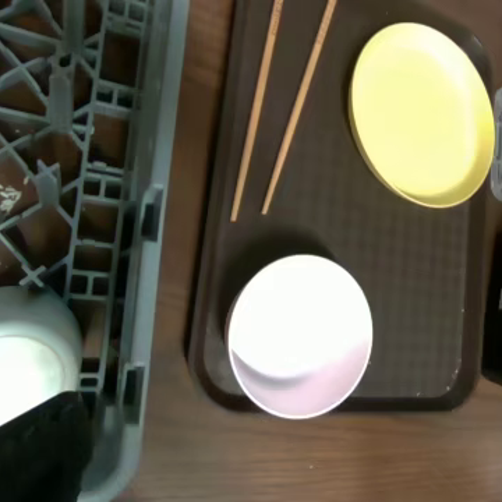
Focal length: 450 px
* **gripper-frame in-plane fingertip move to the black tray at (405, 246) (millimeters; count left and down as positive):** -104, 118
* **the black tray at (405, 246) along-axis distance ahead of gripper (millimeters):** 330
